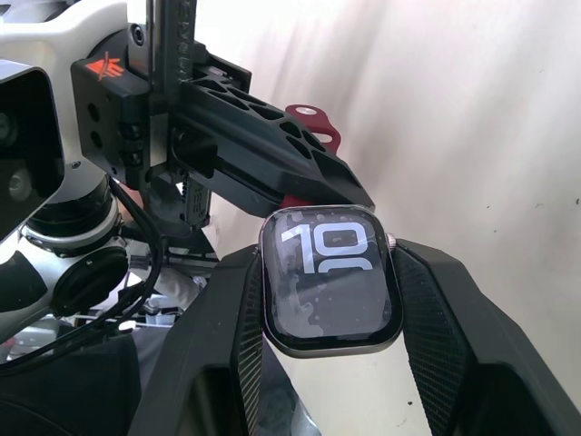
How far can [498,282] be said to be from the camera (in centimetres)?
11.4

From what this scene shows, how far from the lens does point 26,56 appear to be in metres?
0.11

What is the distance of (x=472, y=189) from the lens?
127mm

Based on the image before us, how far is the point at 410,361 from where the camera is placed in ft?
0.29

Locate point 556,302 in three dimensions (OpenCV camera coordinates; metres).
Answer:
(0.076, 0.025, 0.100)

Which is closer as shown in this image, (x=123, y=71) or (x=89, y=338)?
(x=123, y=71)

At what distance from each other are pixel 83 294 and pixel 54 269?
0.03m

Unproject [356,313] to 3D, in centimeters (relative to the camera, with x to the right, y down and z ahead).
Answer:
(1.6, 2.4, 8.6)

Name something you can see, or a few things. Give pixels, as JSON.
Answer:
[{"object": "dark red strap", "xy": [313, 122]}]

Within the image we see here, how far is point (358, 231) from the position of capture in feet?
0.32

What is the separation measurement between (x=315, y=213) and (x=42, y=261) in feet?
0.79

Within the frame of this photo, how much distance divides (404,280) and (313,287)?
0.077ft

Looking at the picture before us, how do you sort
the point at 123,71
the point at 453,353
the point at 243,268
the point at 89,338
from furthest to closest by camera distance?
the point at 89,338, the point at 123,71, the point at 243,268, the point at 453,353

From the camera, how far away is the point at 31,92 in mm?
94

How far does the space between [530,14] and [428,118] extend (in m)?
0.05

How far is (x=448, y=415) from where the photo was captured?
6.4cm

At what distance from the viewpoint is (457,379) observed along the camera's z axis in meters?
0.06

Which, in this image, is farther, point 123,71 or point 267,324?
point 123,71
